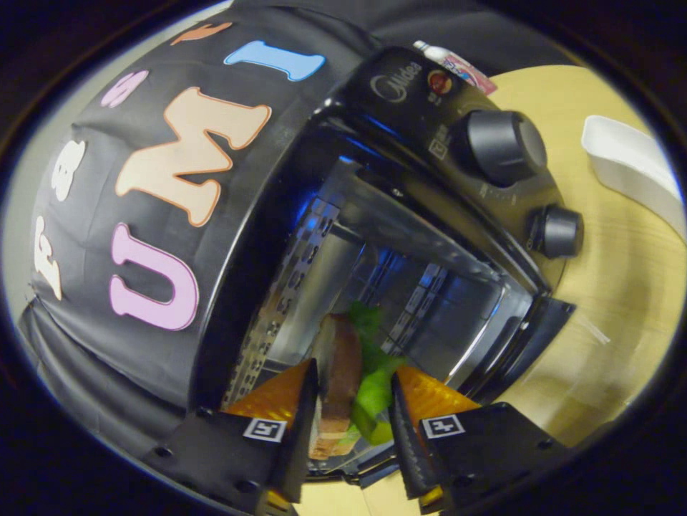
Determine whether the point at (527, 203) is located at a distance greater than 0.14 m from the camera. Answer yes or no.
No.
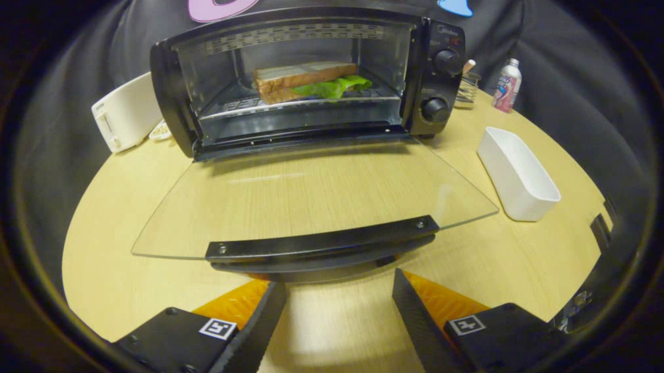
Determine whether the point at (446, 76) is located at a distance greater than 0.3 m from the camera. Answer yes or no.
No.
